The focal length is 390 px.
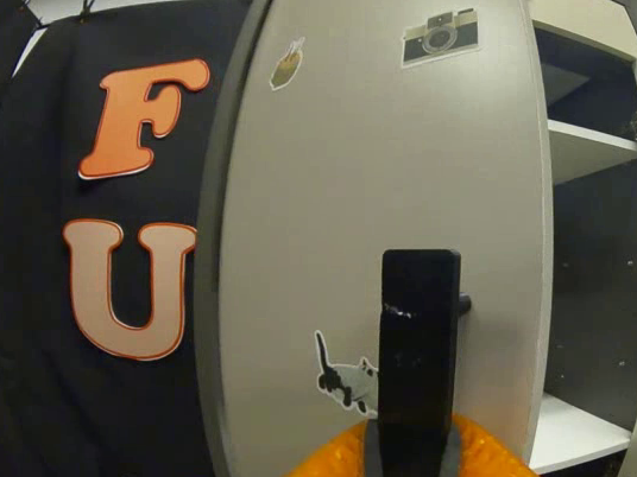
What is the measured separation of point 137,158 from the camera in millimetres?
613

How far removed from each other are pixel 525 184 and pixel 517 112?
36 mm

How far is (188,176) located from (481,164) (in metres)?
0.579

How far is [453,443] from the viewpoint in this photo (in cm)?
10.2

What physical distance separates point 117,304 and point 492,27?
686 mm

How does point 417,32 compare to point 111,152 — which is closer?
point 417,32

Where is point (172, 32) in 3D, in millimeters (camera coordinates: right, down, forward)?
(-317, -458, 618)

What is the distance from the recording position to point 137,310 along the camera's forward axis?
24.12 inches

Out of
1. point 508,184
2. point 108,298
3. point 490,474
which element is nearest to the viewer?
point 490,474

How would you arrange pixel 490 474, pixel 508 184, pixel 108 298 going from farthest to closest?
pixel 108 298
pixel 508 184
pixel 490 474

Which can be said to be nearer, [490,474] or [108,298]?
[490,474]

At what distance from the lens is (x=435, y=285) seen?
10.6 centimetres

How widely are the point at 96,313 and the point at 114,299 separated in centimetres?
5.2

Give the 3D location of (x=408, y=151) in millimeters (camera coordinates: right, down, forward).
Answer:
(38, -44, 158)

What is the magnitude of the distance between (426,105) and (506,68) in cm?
4.2

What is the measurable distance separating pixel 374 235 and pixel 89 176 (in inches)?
25.27

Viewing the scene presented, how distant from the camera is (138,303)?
61.3cm

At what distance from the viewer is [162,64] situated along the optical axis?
618mm

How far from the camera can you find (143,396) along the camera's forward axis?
1.974 ft

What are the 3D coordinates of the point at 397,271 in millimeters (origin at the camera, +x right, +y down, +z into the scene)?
(24, 11, 113)

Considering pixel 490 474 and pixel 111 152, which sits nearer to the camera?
pixel 490 474

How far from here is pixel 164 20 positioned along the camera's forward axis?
61.6cm

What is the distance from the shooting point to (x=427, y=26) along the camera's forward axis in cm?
16.1
